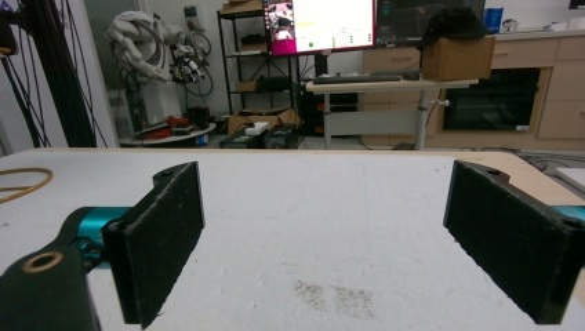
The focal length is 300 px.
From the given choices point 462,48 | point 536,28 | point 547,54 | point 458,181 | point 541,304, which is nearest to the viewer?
point 541,304

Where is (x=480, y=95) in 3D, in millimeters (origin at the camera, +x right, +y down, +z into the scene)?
(1475, -541, 2331)

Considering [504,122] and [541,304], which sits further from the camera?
[504,122]

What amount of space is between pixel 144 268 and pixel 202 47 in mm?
3651

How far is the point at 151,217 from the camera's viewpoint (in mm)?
68

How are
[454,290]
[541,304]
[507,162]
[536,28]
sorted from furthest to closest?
1. [536,28]
2. [507,162]
3. [454,290]
4. [541,304]

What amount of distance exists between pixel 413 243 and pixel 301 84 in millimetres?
3052

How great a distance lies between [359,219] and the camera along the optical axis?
280mm

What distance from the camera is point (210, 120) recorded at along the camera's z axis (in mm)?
3356

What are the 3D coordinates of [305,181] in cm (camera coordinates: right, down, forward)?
(1.6, 2.0, 37.2)

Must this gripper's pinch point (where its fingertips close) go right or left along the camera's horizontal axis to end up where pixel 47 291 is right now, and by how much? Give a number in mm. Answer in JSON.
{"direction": "left", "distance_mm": 48}

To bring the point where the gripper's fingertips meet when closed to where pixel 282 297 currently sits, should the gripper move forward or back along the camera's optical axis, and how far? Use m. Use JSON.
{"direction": "forward", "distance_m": 0.083}

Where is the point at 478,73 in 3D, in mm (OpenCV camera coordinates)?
(840, -412, 1347)

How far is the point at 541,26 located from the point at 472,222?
306.2 centimetres

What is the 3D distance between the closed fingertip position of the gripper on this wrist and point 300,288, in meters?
0.12

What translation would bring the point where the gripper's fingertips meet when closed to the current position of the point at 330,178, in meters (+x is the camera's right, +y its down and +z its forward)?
(0.039, 0.011, 0.262)

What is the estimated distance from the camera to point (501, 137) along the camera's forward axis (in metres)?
2.35

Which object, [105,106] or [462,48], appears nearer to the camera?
[462,48]

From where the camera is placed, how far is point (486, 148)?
2.40m

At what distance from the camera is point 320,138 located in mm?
2770

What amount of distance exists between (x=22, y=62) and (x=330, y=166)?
140.4 cm

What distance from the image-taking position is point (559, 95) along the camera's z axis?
2.13 meters

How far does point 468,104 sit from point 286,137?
5.147 ft

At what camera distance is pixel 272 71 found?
335.6cm

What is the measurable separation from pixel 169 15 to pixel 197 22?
365mm

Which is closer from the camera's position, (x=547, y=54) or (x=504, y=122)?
(x=547, y=54)

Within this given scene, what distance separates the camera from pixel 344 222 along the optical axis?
0.907 ft
